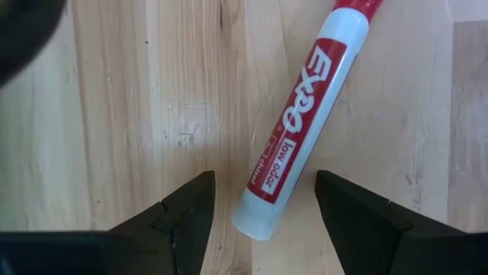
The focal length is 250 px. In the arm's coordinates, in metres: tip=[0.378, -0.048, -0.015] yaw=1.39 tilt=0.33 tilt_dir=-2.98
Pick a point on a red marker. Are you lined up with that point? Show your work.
Red marker: pixel (297, 129)
Spot straight below the gripper: (268, 183)
Offset right in the image ≈ 0.012 m
Offset up in the image ≈ 0.024 m
Image right, in the arm's axes = (cos(yaw), sin(yaw)) = (cos(1.39), sin(1.39)) = (0.180, 0.984)
Image up, in the arm's axes = (-sin(yaw), cos(yaw)) = (-0.984, 0.180)
Move = offset right × image right + offset up × image up = 0.012 × (0.180, 0.984) + 0.024 × (-0.984, 0.180) = (-0.021, 0.016) m
New position = tip + move = (0.378, -0.048) + (-0.021, 0.016) = (0.357, -0.032) m
Length of the move = √((-0.021)² + 0.016²) = 0.026 m
Lined up (within 0.02 m)? 0.026 ≥ 0.02, so no
